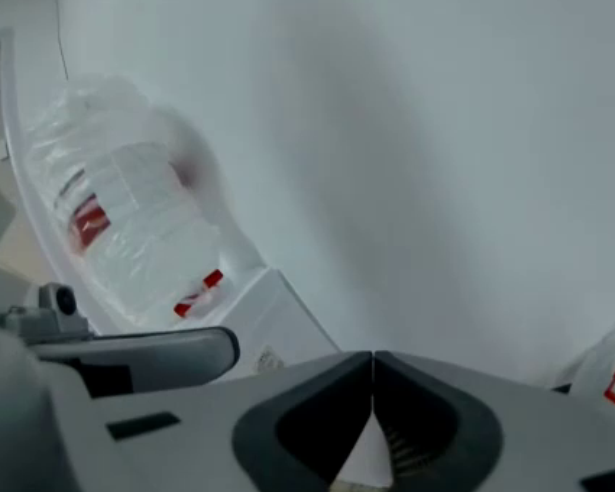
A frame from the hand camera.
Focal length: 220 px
With pixel (327, 366) set to zero depth, pixel (327, 268) sits at 339 millimetres.
Taking depth into account, pixel (255, 384) and pixel (423, 119) are 312 millimetres apart.
Pixel (255, 384) and pixel (486, 129) differ in depth, and the closer of them is pixel (255, 384).
The distance between the lens and pixel (353, 314) is 460 millimetres.
Pixel (423, 119) is at a depth of 228 millimetres.
The estimated depth of pixel (544, 184) from the camera is 179 millimetres.
Pixel (353, 314) lies at a distance from pixel (327, 366) of about 400 millimetres.
